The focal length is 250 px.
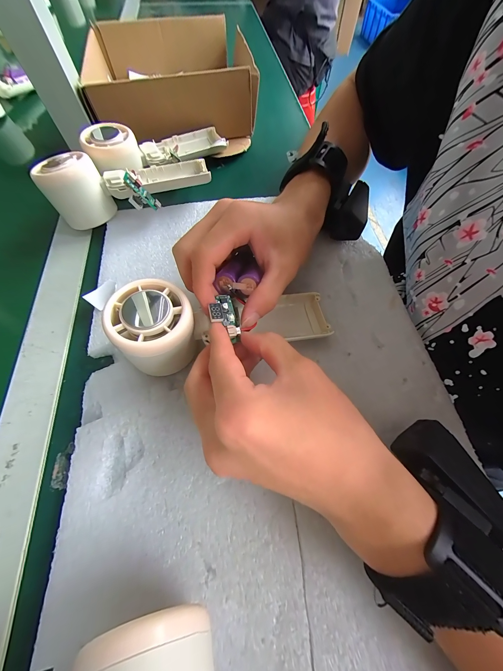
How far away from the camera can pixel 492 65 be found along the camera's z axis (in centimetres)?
15.0

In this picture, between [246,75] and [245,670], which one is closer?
[245,670]

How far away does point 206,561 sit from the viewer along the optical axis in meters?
0.148

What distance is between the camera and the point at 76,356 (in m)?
0.216

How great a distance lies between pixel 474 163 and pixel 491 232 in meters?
0.049

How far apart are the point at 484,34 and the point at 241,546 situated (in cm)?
34.1

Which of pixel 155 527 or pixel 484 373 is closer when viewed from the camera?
pixel 155 527

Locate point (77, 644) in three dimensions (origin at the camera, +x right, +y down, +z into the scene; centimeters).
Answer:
(-9.0, 15.9, 12.8)

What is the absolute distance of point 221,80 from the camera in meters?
0.299

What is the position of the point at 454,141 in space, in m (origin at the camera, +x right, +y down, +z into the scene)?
(0.142, -0.135, 0.173)

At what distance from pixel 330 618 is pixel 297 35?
1482 mm

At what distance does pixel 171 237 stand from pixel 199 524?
0.252m

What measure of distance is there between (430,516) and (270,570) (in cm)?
9.7

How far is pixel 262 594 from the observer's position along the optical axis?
14.1 cm

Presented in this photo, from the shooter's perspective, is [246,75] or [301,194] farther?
[246,75]

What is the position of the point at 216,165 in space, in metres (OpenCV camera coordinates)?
(-0.046, -0.227, 0.331)

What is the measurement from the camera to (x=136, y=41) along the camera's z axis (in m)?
0.362

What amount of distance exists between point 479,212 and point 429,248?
0.035 m

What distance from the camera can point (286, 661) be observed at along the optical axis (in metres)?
0.129

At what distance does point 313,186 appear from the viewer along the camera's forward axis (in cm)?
22.1

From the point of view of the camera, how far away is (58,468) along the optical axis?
0.178 metres

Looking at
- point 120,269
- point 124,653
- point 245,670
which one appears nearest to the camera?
point 124,653

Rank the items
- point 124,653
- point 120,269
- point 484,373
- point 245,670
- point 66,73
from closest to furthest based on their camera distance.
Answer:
point 124,653
point 245,670
point 484,373
point 120,269
point 66,73
